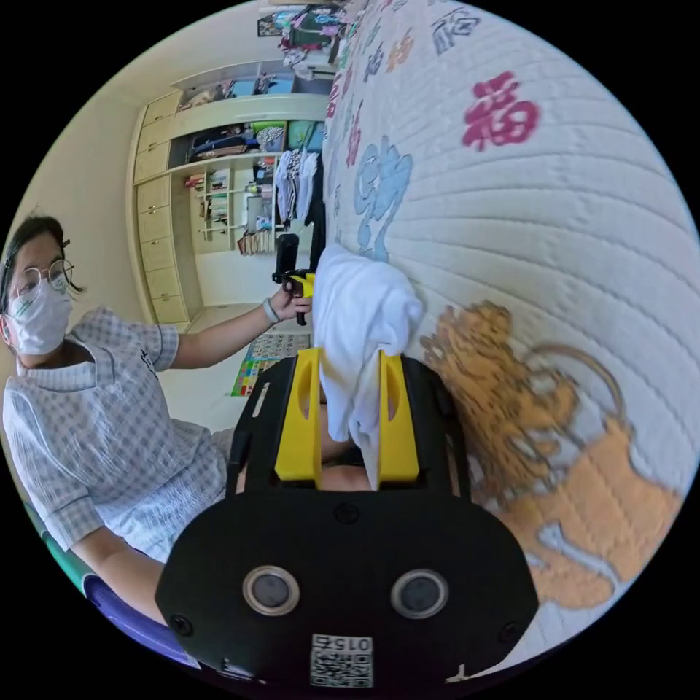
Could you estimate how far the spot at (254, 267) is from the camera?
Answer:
2.80m
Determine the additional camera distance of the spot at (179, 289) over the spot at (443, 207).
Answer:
2.22m
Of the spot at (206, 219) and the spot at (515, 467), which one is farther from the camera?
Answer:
the spot at (206, 219)
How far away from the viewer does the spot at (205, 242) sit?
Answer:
2.41m
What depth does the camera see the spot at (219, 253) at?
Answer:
2.54m
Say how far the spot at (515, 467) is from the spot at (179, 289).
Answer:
3.59m
